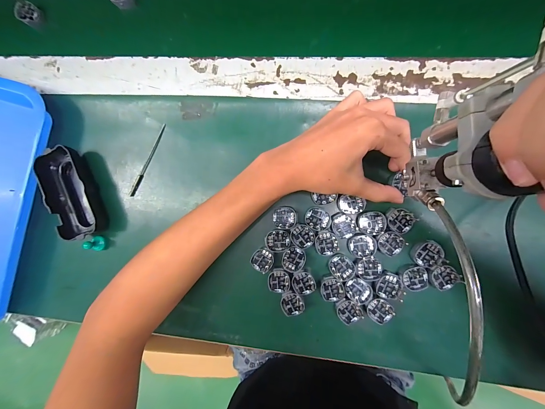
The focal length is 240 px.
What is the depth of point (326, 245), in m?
0.26
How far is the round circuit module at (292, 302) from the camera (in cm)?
27.0
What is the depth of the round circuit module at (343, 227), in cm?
25.8
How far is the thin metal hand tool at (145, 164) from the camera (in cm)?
29.2
